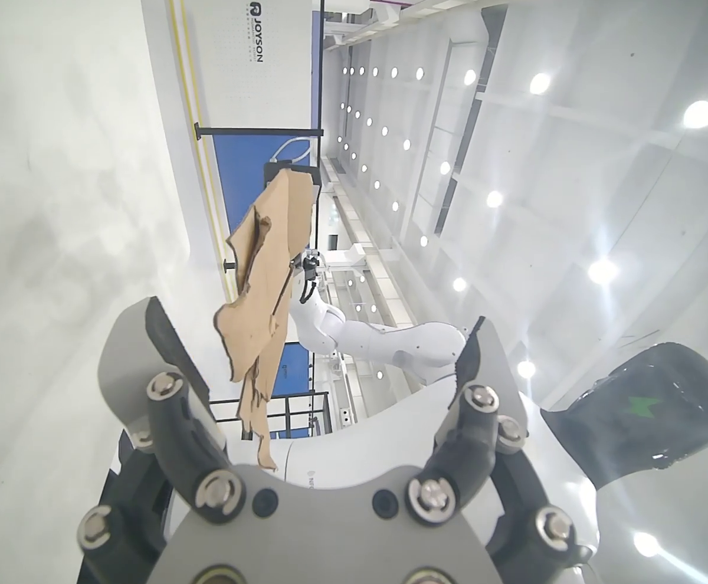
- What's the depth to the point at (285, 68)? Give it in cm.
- 230.2 centimetres
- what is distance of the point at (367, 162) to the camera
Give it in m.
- 7.670 metres
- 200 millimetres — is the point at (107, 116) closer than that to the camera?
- No
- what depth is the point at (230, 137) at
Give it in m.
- 2.512 metres
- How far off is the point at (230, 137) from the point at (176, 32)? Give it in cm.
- 82.0 centimetres
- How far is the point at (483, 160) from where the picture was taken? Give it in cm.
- 497.7 centimetres
